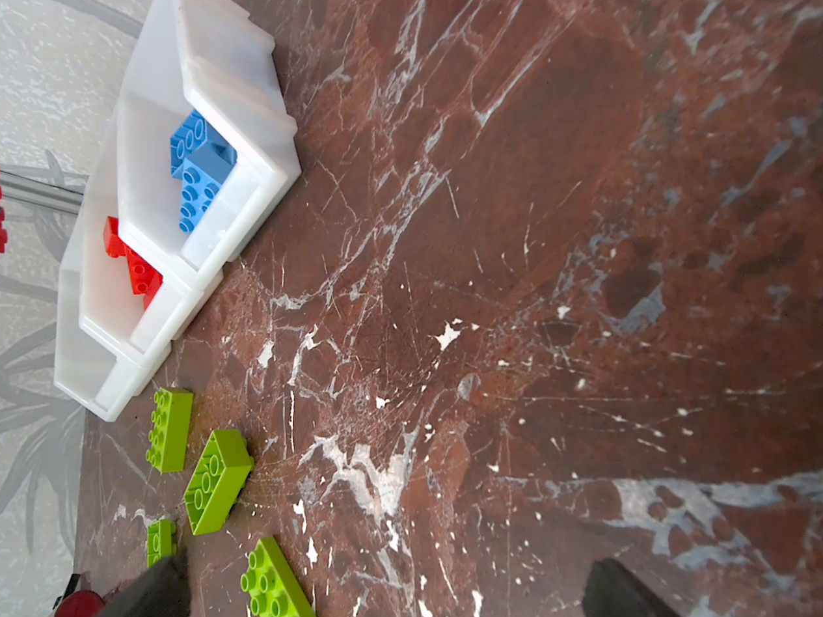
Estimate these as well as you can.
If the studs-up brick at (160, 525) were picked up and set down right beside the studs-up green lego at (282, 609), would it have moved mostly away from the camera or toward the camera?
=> toward the camera
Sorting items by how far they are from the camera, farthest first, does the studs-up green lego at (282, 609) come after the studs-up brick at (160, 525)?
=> yes
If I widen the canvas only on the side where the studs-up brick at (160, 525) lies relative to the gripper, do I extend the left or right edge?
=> left
